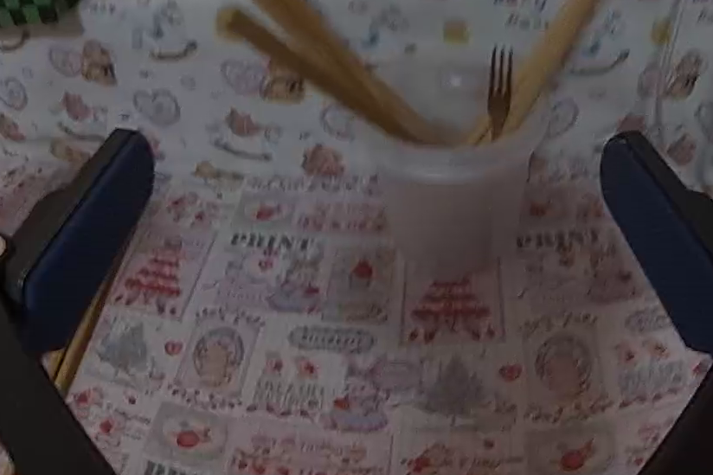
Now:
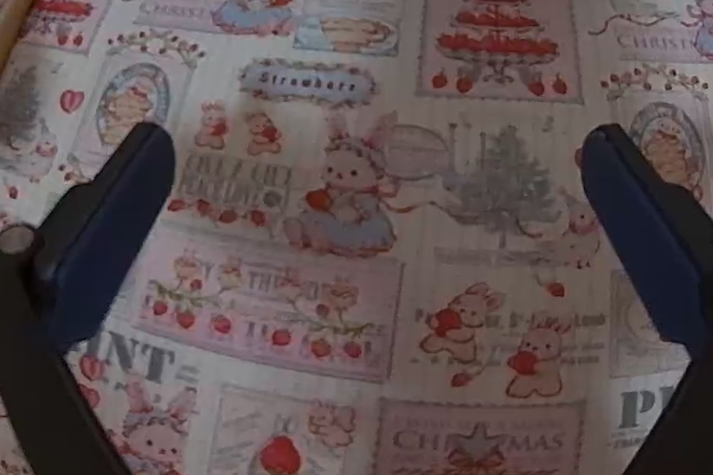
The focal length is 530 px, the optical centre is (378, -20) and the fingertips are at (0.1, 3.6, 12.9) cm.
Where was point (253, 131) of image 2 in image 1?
[299, 367]
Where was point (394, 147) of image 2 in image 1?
[386, 373]
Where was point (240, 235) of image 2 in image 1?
[294, 423]
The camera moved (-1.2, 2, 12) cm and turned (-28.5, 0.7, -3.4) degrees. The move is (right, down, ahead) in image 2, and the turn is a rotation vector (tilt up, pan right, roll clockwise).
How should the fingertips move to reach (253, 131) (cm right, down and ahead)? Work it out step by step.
Same point in image 1: (299, 367)
Lens distortion: too large to triangulate
Estimated depth: about 15.5 cm
Right of the camera: about -3.9 cm
Down from the camera: about 4.6 cm
From the fingertips = (right, down, depth) - fingertips = (-3.9, 4.6, 15.5) - (0.1, 3.6, 12.9) = (-4.0, 1.0, 2.6) cm
Between the fingers? no
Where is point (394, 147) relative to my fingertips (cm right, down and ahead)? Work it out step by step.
Same point in image 1: (386, 373)
Lens distortion: too large to triangulate
Estimated depth: about 15.1 cm
Right of the camera = (x - centre x) * depth / focal length = (394 - 378) * 15.1 / 530 = 0.5 cm
Down from the camera = (y - centre y) * depth / focal length = (147 - (-20)) * 15.1 / 530 = 4.8 cm
From the fingertips = (right, down, depth) - fingertips = (0.5, 4.8, 15.1) - (0.1, 3.6, 12.9) = (0.4, 1.2, 2.2) cm
Between the fingers? no
